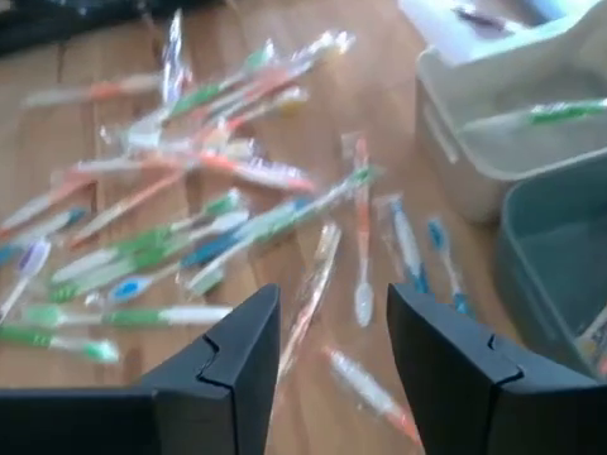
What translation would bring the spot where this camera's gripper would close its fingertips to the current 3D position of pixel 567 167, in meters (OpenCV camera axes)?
(0.163, -0.058, 0.160)

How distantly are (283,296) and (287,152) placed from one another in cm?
14.5

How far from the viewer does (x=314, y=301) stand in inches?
12.70

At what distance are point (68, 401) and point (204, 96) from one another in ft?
1.44

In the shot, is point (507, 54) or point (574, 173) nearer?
point (574, 173)

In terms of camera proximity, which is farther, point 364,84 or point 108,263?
point 364,84

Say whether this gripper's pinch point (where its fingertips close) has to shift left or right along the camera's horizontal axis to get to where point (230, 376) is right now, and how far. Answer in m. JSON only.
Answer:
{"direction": "left", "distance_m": 0.021}

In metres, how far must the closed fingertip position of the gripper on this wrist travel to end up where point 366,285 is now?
0.21

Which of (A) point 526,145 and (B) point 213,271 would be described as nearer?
(B) point 213,271

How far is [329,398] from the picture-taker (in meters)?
0.29

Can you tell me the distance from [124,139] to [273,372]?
1.160 feet

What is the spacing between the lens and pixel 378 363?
0.30m

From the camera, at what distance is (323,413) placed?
0.934 feet

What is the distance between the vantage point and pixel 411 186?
1.199 ft

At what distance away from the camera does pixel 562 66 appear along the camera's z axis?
1.271ft

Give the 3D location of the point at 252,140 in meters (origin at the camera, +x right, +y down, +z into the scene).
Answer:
(-0.051, -0.086, 0.406)

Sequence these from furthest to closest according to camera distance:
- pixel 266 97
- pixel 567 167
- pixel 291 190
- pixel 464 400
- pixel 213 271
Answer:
1. pixel 266 97
2. pixel 291 190
3. pixel 213 271
4. pixel 567 167
5. pixel 464 400

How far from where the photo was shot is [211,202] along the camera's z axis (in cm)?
36.6

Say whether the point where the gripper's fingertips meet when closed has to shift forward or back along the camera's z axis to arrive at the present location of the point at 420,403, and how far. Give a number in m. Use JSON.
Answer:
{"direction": "back", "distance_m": 0.024}

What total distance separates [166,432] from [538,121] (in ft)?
1.25

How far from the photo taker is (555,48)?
0.37 meters

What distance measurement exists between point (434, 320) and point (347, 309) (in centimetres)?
24.1

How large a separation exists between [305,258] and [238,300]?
0.06m

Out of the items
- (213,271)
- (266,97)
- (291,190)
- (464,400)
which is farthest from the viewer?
(266,97)

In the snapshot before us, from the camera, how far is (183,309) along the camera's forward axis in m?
0.33

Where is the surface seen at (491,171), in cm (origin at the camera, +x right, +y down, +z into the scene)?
(12.6, -3.8, 27.6)

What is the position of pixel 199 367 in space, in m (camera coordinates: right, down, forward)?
(-0.016, 0.021, 0.063)
